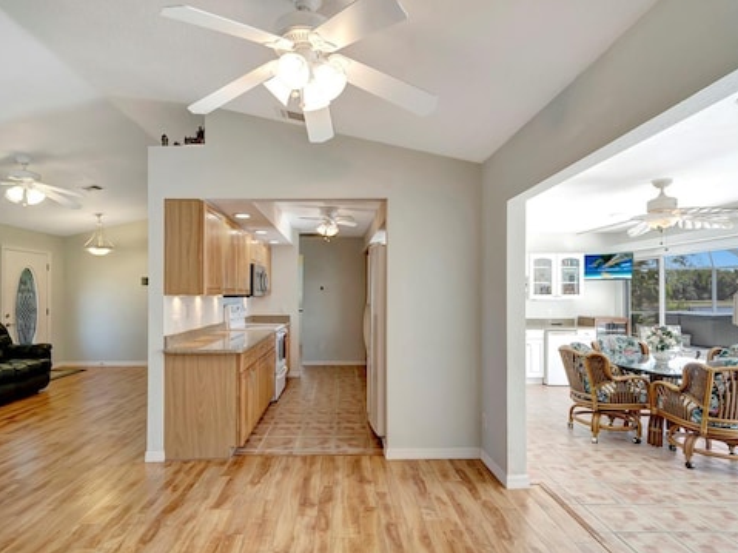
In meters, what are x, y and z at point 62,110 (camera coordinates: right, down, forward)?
(-2.78, -1.50, 3.65)

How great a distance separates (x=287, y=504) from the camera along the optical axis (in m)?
2.73

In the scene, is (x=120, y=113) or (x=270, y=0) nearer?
(x=270, y=0)

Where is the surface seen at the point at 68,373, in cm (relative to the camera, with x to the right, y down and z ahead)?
(-531, 172, 695)

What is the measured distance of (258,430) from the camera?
415 centimetres

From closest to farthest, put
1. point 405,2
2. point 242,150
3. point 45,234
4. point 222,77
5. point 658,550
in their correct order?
1. point 405,2
2. point 658,550
3. point 222,77
4. point 242,150
5. point 45,234

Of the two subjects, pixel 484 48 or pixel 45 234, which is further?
pixel 45 234

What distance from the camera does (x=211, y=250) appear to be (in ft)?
12.6

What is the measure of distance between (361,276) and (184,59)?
6094 millimetres

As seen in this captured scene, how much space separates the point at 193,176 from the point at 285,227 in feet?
8.85

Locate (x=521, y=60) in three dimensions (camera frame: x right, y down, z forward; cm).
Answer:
(76, -108, 220)

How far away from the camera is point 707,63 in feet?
4.92

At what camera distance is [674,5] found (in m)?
1.64

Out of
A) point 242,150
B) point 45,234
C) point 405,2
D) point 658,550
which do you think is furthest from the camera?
point 45,234

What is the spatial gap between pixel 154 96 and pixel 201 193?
856 millimetres

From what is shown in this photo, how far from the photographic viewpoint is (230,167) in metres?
3.54

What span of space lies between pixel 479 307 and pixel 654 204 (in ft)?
7.32

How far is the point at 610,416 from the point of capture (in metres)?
4.48

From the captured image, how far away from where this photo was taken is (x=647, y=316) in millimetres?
6998

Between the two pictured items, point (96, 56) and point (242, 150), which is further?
point (242, 150)

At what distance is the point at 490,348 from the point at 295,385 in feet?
12.1

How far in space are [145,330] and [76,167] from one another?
379cm

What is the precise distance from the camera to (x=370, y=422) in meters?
4.27
